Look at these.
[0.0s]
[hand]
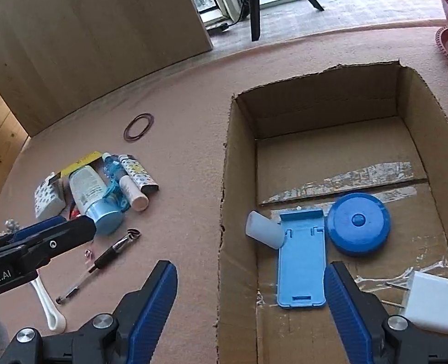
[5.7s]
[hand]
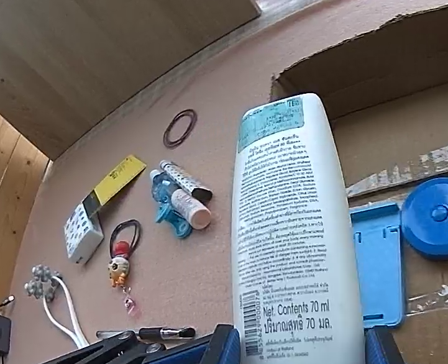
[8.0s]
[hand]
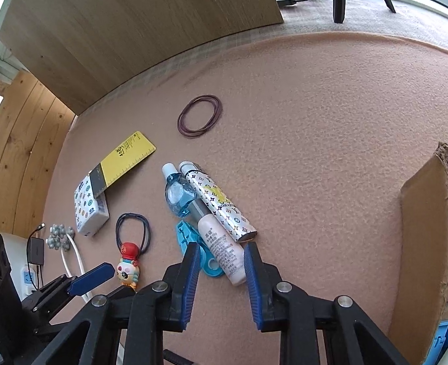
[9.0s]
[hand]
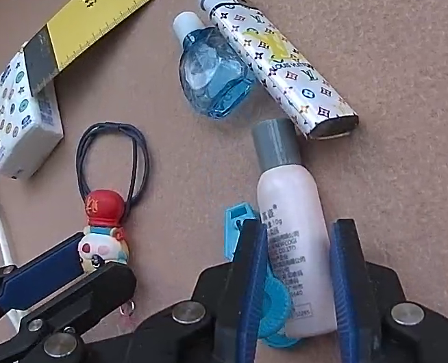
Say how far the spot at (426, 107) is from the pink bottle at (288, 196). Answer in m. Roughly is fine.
0.05m
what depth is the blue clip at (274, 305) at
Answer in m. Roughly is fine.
0.13m
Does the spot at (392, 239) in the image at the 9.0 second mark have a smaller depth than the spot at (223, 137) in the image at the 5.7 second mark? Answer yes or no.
yes
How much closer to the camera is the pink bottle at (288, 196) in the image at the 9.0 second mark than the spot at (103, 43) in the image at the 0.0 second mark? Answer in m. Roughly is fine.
0.33m
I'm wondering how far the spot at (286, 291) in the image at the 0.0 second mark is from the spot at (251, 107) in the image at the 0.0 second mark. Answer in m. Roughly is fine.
0.16m
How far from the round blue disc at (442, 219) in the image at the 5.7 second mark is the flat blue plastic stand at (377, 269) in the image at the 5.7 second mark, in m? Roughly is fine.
0.05m
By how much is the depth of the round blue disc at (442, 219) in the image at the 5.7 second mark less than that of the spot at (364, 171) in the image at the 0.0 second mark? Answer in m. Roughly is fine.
0.04m
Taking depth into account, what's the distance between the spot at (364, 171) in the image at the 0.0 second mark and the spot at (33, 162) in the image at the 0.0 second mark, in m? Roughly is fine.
0.63m
